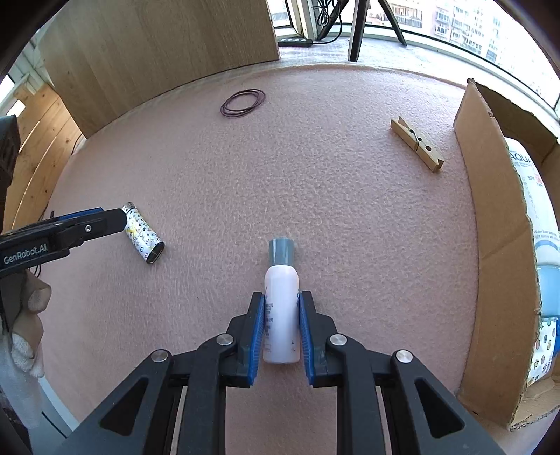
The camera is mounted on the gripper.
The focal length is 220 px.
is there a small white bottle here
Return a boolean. True
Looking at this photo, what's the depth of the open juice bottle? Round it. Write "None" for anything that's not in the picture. None
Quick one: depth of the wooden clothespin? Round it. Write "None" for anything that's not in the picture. 14 centimetres, roughly.
